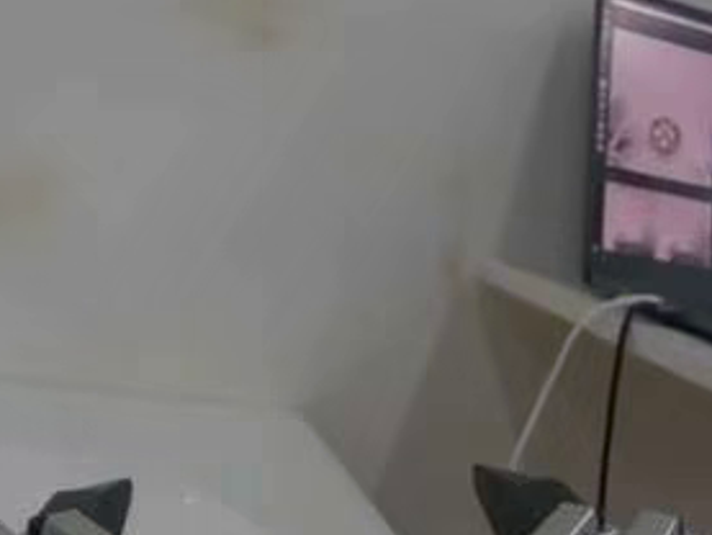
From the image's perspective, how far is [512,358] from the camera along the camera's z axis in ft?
2.767

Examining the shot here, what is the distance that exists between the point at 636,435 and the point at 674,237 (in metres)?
0.234

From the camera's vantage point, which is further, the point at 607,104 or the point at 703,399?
the point at 703,399

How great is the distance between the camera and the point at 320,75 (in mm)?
723

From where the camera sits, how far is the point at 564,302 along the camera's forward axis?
0.679 m

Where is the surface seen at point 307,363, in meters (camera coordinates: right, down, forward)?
(-0.045, 0.086, 0.756)

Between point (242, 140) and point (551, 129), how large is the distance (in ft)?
0.987

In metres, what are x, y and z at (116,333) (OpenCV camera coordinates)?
(-0.198, 0.054, 0.682)

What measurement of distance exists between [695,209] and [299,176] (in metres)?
0.351

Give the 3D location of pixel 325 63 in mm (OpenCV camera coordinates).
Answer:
(-28, -172, 722)

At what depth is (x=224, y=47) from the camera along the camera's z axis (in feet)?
2.250

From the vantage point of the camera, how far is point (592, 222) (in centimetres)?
73.1

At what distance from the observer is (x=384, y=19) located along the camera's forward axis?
73.8 centimetres

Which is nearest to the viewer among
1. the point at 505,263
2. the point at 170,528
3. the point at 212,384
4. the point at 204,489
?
the point at 170,528

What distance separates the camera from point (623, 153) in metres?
0.758

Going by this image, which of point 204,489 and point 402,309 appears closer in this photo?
point 204,489

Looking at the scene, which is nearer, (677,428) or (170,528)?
(170,528)

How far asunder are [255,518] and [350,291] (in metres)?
0.284

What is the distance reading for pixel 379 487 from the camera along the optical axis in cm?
80.6

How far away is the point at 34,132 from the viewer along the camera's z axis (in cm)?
63.4

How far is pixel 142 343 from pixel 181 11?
270mm

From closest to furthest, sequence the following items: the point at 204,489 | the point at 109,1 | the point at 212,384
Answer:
the point at 204,489 → the point at 109,1 → the point at 212,384

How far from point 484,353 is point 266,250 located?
0.810 feet
